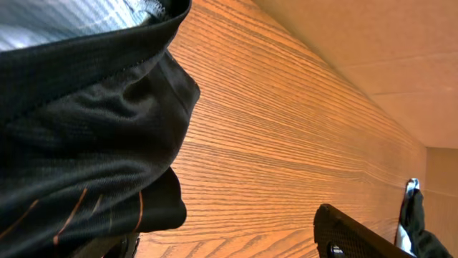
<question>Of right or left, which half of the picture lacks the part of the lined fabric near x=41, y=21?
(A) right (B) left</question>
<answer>A</answer>
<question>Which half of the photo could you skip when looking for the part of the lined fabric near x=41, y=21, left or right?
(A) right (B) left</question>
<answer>A</answer>
